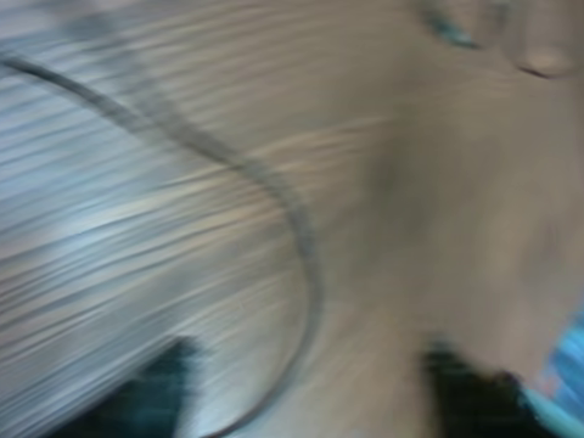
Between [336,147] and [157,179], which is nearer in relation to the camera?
[157,179]

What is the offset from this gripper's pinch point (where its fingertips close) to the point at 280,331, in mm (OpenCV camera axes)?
(-13, 51, 204)

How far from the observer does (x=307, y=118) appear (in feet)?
1.054

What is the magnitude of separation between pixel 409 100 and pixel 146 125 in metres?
0.264

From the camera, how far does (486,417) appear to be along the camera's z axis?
59mm

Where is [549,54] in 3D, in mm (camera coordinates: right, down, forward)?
(408, -262, 598)

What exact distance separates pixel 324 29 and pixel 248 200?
0.166 meters

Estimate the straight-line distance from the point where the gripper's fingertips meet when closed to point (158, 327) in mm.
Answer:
180

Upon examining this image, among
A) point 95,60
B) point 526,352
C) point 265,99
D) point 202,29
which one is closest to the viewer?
point 95,60

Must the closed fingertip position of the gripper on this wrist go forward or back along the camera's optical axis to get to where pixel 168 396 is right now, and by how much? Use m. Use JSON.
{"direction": "back", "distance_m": 0.019}

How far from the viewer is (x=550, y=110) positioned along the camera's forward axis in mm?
594

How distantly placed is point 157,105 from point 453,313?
0.360m

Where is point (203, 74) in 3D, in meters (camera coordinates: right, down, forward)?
(-0.060, -0.098, 0.273)

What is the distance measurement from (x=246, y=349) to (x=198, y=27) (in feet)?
0.740

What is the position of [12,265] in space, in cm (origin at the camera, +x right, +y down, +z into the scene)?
(-14.3, 2.4, 21.0)

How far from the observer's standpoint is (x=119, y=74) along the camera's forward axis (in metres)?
0.242

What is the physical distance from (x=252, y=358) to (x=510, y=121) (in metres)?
0.463

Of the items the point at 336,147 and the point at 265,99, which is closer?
the point at 265,99

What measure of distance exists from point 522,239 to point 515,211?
4.2 cm

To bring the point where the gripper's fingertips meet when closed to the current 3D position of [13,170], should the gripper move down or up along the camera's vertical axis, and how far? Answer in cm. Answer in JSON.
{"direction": "up", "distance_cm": 5.9}

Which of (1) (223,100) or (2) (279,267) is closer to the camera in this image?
(1) (223,100)

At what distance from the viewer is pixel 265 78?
301 mm

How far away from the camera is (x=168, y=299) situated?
0.833 feet

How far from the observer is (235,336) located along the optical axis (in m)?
0.278

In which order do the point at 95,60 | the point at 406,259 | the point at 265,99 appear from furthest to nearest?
the point at 406,259 → the point at 265,99 → the point at 95,60

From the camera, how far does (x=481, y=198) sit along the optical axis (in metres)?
0.468

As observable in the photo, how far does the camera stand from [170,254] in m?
0.255
